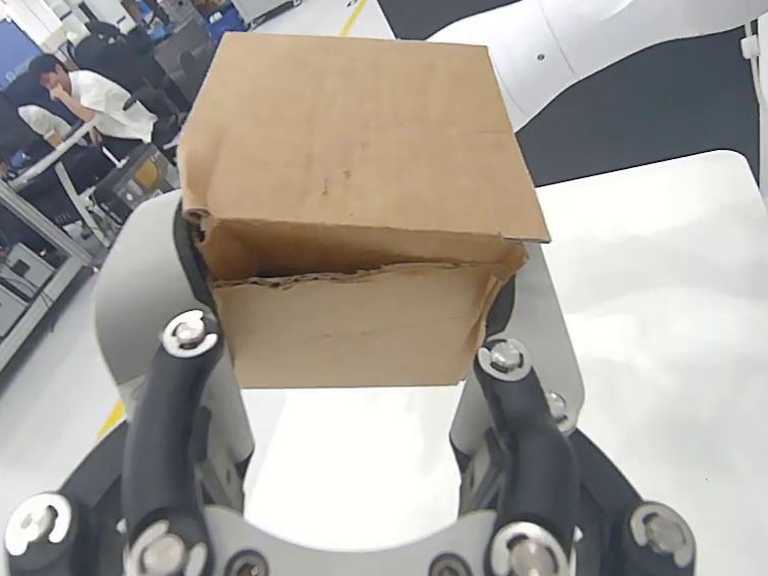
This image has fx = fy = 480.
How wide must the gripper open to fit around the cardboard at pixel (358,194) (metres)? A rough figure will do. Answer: It's about 0.07 metres across.
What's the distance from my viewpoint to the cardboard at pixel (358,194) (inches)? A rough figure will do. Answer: Roughly 4 inches from the viewpoint.
